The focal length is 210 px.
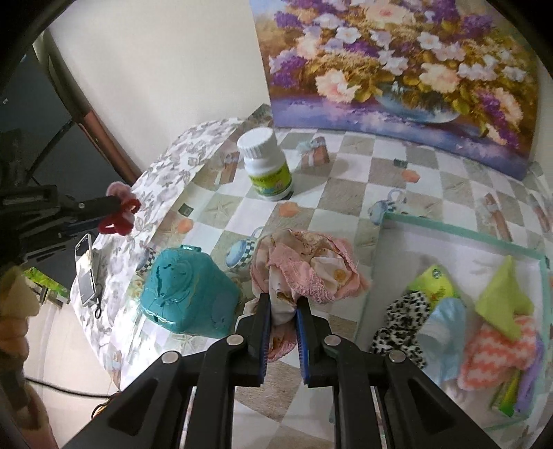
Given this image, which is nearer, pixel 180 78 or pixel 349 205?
pixel 349 205

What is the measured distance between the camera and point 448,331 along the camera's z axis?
119mm

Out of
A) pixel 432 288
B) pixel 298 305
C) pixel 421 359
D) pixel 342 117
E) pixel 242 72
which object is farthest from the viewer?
pixel 242 72

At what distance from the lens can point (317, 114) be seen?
376 mm

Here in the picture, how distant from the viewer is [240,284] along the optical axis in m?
0.261

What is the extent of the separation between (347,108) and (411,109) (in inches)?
4.96

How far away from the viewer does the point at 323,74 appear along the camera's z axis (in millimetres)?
301

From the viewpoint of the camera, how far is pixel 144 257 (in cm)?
30.4

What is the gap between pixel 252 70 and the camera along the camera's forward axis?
1.325 ft

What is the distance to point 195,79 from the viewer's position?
0.469 metres

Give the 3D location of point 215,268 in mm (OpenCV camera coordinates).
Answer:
(-61, 24, 193)

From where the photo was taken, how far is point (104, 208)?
4.92 inches

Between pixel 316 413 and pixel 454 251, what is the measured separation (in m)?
0.244

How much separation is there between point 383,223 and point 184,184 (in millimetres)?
393

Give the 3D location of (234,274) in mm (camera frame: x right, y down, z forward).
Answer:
(-60, 40, 270)

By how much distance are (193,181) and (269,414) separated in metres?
0.385

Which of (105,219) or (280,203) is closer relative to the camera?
(105,219)
